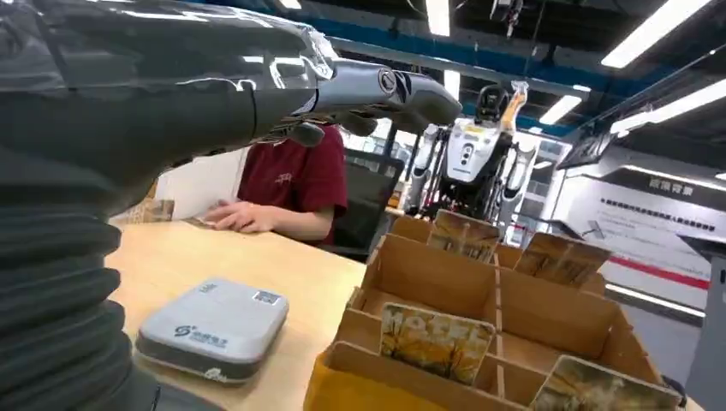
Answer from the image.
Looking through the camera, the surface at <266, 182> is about 886 millimeters away.
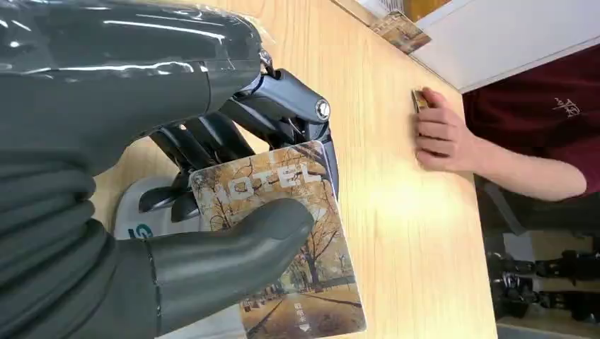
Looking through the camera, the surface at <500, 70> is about 458 millimeters away.
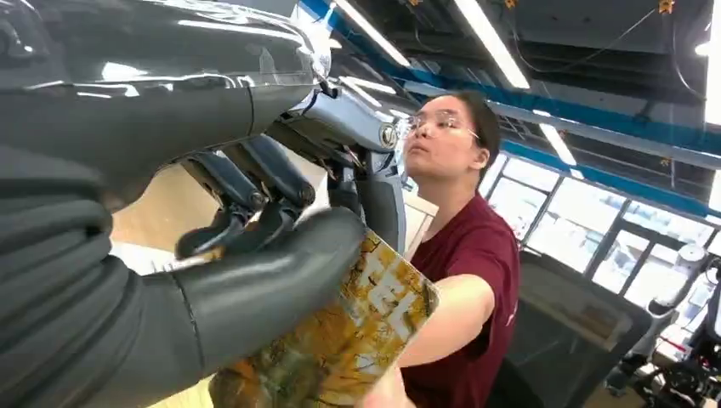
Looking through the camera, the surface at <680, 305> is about 1525 millimeters away.
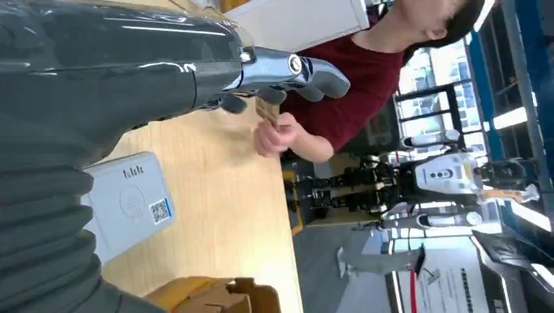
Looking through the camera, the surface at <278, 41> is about 593 millimeters away.
